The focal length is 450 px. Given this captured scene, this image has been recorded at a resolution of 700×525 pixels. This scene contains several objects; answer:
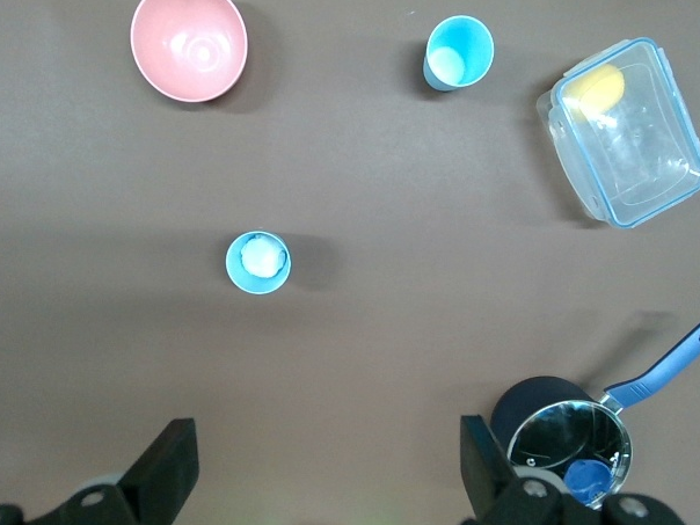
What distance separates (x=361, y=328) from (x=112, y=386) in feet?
1.21

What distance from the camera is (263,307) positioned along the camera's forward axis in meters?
0.63

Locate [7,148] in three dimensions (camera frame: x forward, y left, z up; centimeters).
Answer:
(58.7, 44.6, 14.8)

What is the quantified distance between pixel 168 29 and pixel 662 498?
98.5 cm

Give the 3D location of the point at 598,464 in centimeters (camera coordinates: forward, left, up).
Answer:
(57.1, -32.2, -26.2)

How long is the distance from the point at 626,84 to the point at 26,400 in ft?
2.99

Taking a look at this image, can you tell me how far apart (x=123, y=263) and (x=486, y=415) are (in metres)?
0.57

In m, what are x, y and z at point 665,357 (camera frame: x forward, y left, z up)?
(0.565, -0.407, -0.123)

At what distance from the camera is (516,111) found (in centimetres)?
58.8

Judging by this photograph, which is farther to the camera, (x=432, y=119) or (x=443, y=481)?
(x=443, y=481)

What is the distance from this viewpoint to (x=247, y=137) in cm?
58.9

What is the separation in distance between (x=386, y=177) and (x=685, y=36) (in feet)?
1.42

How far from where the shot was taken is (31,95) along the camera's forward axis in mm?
575

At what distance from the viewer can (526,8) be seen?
563 millimetres

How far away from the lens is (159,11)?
1.740 ft

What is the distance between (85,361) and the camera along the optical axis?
0.64m

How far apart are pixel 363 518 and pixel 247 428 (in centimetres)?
23.5

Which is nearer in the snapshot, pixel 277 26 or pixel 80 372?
pixel 277 26

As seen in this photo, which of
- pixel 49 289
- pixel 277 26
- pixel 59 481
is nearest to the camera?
pixel 277 26

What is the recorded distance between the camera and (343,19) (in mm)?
563

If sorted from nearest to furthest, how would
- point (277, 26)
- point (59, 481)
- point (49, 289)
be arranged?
point (277, 26)
point (49, 289)
point (59, 481)

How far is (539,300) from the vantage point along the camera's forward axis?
0.64 m

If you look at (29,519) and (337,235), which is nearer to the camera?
(337,235)
